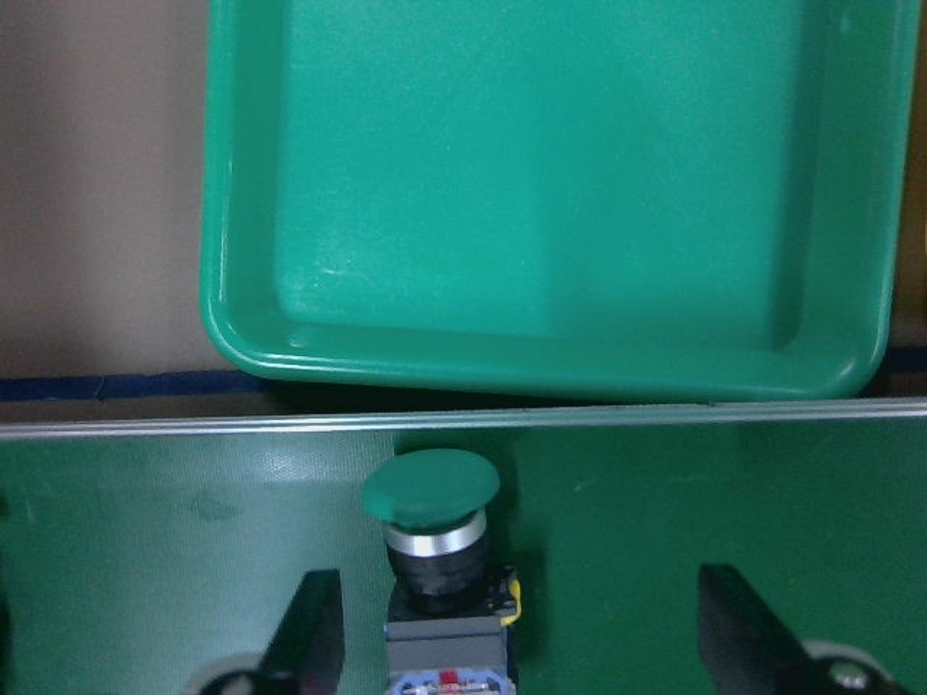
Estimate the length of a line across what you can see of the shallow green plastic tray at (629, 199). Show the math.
Actual span ≈ 24.7 cm
Edge pixels: (204, 199), (898, 199)
Apparent span = 898 - 204 = 694 px
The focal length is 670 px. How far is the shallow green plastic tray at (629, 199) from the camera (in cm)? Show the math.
Distance from the camera = focal length * actual span / apparent span = 670 * 24.7 / 694 = 23.8 cm
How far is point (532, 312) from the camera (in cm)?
26.8
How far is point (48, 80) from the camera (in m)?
0.276
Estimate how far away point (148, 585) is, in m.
0.217
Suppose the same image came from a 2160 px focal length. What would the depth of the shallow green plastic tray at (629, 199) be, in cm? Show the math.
Distance from the camera = focal length * actual span / apparent span = 2160 * 24.7 / 694 = 76.9 cm
